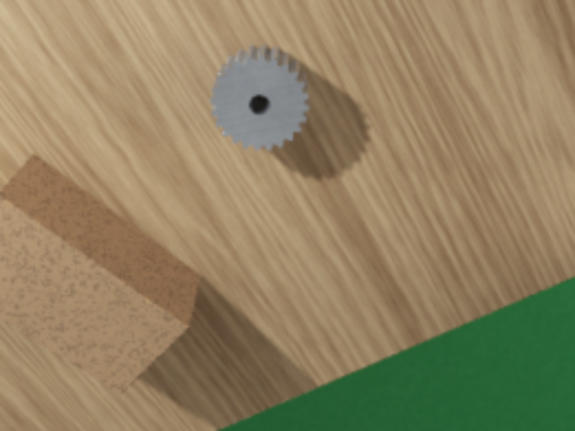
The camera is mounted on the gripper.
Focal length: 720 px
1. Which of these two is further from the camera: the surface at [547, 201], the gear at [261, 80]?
the surface at [547, 201]
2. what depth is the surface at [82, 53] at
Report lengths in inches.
14.2 inches
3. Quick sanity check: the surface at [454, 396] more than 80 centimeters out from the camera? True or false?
true
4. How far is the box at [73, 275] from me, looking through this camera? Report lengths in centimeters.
35.8 centimeters
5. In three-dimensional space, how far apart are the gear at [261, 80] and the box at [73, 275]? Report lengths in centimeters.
13.4 centimeters
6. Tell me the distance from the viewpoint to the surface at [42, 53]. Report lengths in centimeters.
36.1 centimeters
